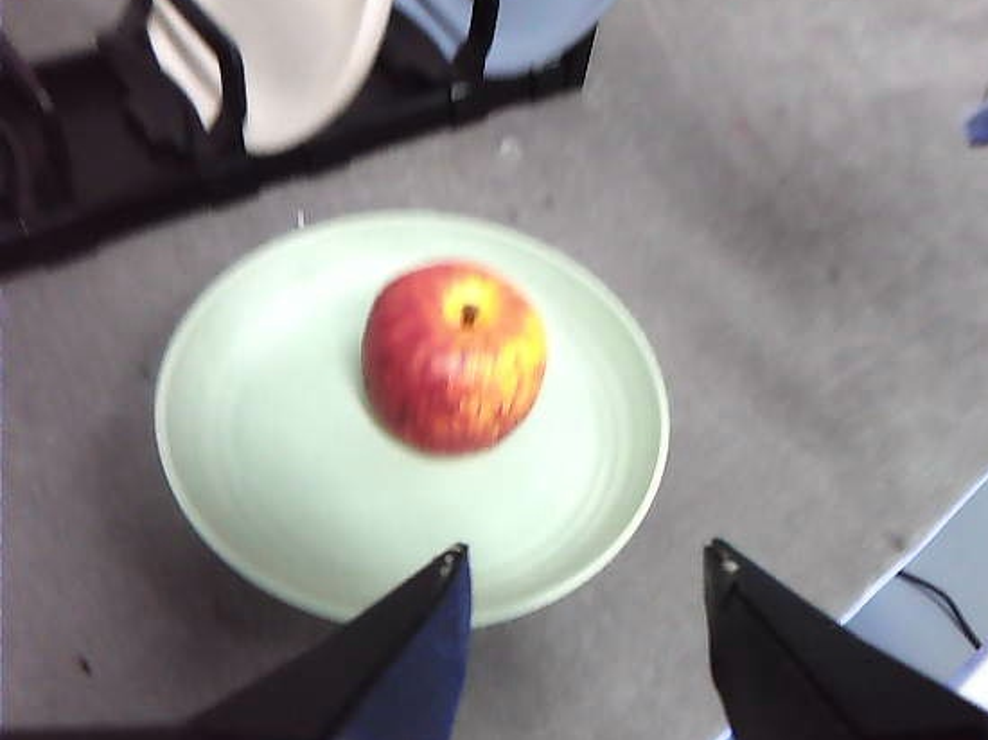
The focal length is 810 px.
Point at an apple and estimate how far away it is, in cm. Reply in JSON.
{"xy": [453, 354], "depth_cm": 30.4}
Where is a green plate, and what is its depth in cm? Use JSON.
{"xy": [326, 510], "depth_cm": 31.5}
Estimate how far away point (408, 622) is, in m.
0.101
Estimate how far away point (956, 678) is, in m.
0.353
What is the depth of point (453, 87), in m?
0.449
